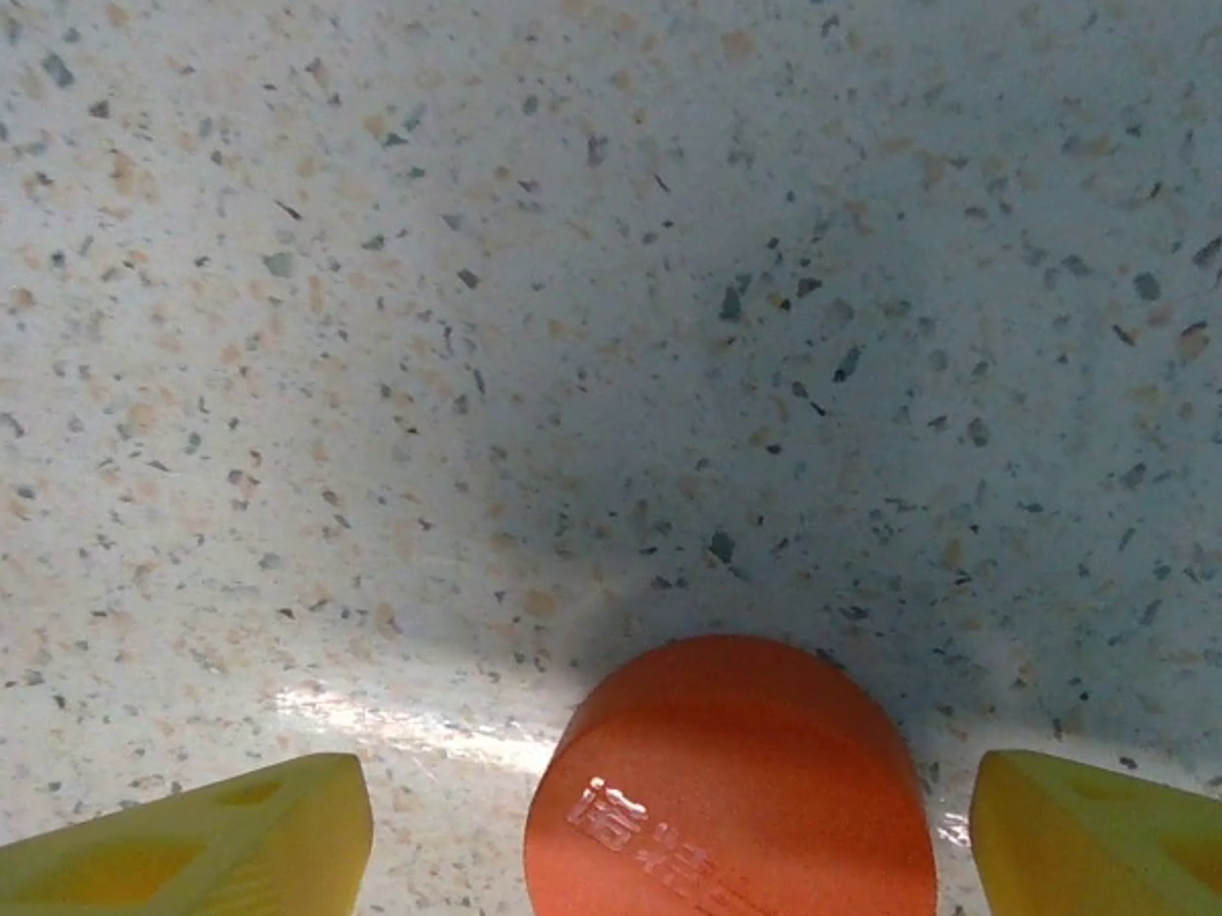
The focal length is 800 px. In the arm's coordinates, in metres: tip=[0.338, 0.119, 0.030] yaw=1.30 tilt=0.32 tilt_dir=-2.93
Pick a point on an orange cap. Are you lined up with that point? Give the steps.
Orange cap: at (733, 817)
Spot straight below the gripper: (669, 787)
Gap right in the image: about 0.007 m
Gap up in the image: about -0.003 m
Image right, in the arm's axes = (cos(yaw), sin(yaw)) = (cos(1.30), sin(1.30)) = (0.267, 0.964)
Image up, in the arm's axes = (-sin(yaw), cos(yaw)) = (-0.964, 0.267)
Move = gap right * image right + gap up * image up = 0.007 * (0.267, 0.964) + (-0.003) * (-0.964, 0.267) = (0.005, 0.006) m
Goal = tip + move = (0.338, 0.119) + (0.005, 0.006) = (0.343, 0.125) m
Length of the move = sqrt(0.005^2 + 0.006^2) = 0.008 m
Lined up (within 0.02 m)? 0.008 < 0.02, so yes
